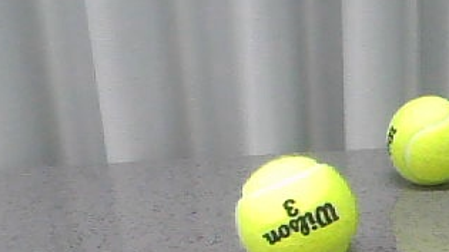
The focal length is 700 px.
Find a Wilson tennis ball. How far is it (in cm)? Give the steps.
Pixel: (429, 131)
Endpoints: (431, 96), (431, 184)
Size in pixels = 184 − 96 = 88 px
True size ≈ 6.7 cm
Distance = focal length × true size ÷ size in pixels = 700 × 6.7 ÷ 88 = 53.3 cm
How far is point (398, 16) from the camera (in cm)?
64.3
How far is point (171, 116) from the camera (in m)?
0.673
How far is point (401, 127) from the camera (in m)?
0.525
